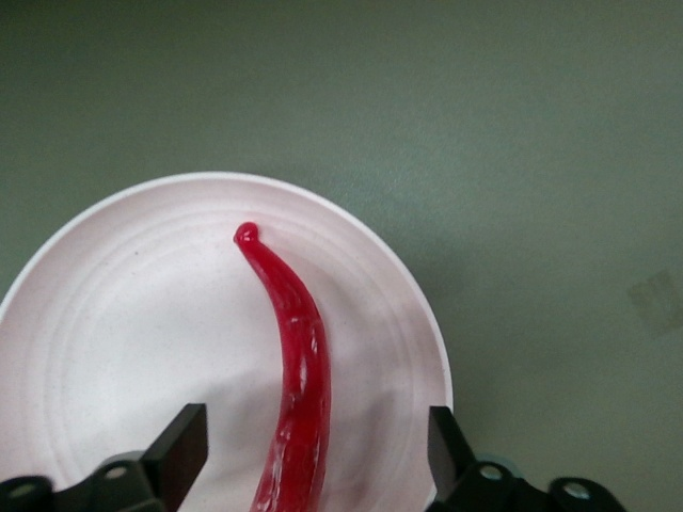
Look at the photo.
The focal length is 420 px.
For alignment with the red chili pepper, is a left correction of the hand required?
Yep
